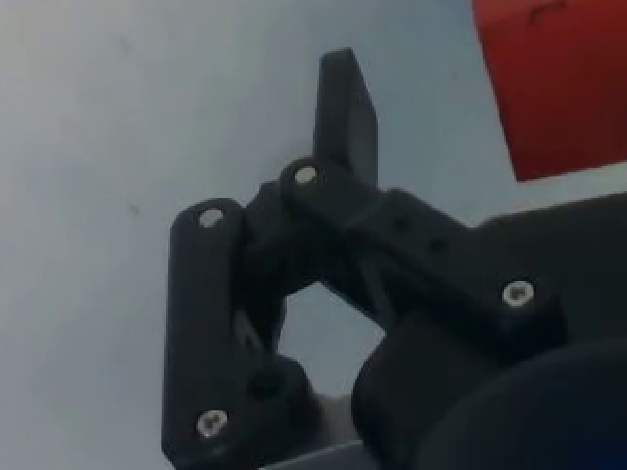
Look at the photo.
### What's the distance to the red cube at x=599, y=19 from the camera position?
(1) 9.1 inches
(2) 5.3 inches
(1)

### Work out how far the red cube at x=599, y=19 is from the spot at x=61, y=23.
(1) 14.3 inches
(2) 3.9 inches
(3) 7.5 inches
(3)

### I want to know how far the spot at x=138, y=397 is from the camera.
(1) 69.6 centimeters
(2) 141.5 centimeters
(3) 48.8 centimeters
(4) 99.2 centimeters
(3)

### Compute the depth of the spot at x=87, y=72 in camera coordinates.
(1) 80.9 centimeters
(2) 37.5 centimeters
(2)

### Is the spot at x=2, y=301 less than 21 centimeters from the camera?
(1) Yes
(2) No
(2)

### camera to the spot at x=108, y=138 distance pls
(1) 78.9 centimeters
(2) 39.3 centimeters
(2)

